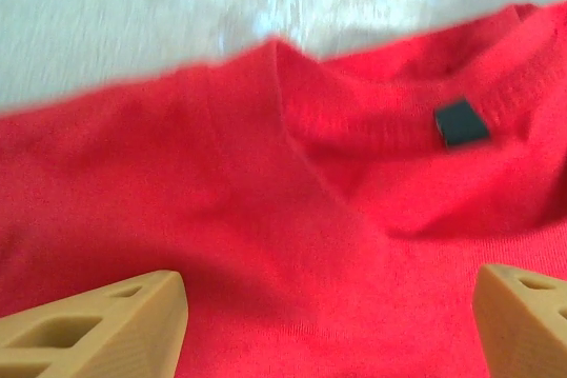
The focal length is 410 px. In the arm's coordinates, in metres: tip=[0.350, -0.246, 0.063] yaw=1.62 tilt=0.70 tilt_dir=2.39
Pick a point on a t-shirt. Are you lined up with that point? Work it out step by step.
T-shirt: pixel (328, 201)
Where the gripper would land if lowered straight down: (282, 259)
Gap right in the image ≈ 0.013 m
Gap up in the image ≈ 0.015 m
Image right, in the arm's axes = (cos(yaw), sin(yaw)) = (cos(1.62), sin(1.62)) = (-0.049, 0.999)
Image up, in the arm's axes = (-sin(yaw), cos(yaw)) = (-0.999, -0.049)
Move = gap right * image right + gap up * image up = 0.013 * (-0.049, 0.999) + 0.015 * (-0.999, -0.049) = (-0.016, 0.012) m
Goal = tip + move = (0.350, -0.246) + (-0.016, 0.012) = (0.334, -0.234) m
Distance to move = sqrt((-0.016)^2 + 0.012^2) = 0.02000 m
Lined up (within 0.02 m)? 0.02000 >= 0.02, so no
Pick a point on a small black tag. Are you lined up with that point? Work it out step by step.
Small black tag: pixel (461, 126)
Where the gripper would land if lowered straight down: (282, 259)
Gap right in the image ≈ 0.063 m
Gap up in the image ≈ 0.038 m
Image right, in the arm's axes = (cos(yaw), sin(yaw)) = (cos(1.62), sin(1.62)) = (-0.049, 0.999)
Image up, in the arm's axes = (-sin(yaw), cos(yaw)) = (-0.999, -0.049)
Move = gap right * image right + gap up * image up = 0.063 * (-0.049, 0.999) + 0.038 * (-0.999, -0.049) = (-0.041, 0.061) m
Goal = tip + move = (0.350, -0.246) + (-0.041, 0.061) = (0.309, -0.185) m
Distance to move = sqrt((-0.041)^2 + 0.061^2) = 0.073 m
Lined up (within 0.02 m)? 0.073 >= 0.02, so no
